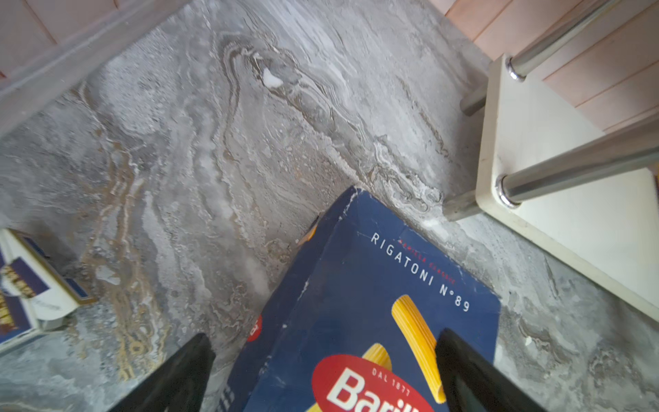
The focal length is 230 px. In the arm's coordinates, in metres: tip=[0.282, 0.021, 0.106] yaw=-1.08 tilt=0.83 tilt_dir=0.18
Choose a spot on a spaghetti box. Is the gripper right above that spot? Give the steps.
Spaghetti box: pixel (367, 298)
Where the gripper would land: (304, 335)
Offset right in the picture ≈ 0.038 m
Offset up in the picture ≈ 0.016 m
Picture right, in the arm's axes = (cos(yaw), sin(yaw)) = (cos(-1.08), sin(-1.08)) = (0.471, -0.882)
Picture up, in the arm's axes = (-sin(yaw), cos(yaw)) = (0.882, 0.471)
Move = offset right × picture right + offset up × picture up = 0.038 × (0.471, -0.882) + 0.016 × (0.882, 0.471) = (0.032, -0.026) m
New position = tip + move = (0.282, 0.021) + (0.032, -0.026) = (0.314, -0.005) m
Distance to move = √(0.032² + (-0.026)²) = 0.041 m
Lined up (within 0.02 m)? 0.041 ≥ 0.02, so no
